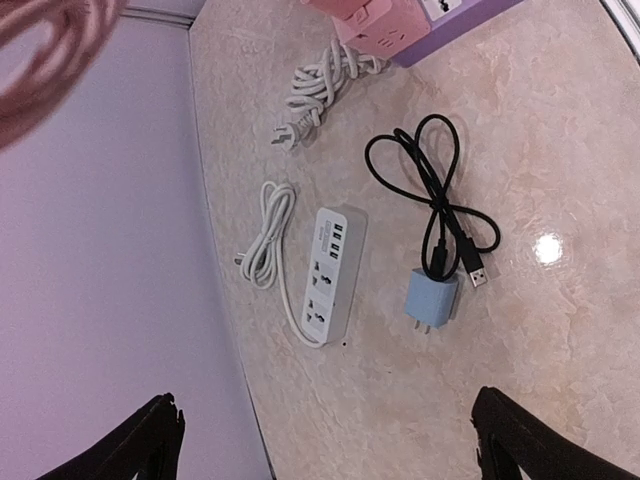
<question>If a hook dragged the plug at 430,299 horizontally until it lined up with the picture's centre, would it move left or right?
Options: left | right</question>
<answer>left</answer>
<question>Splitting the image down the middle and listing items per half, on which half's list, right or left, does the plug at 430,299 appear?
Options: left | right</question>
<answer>right</answer>
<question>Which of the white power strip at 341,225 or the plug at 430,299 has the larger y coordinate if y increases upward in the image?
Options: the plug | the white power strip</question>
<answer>the white power strip</answer>
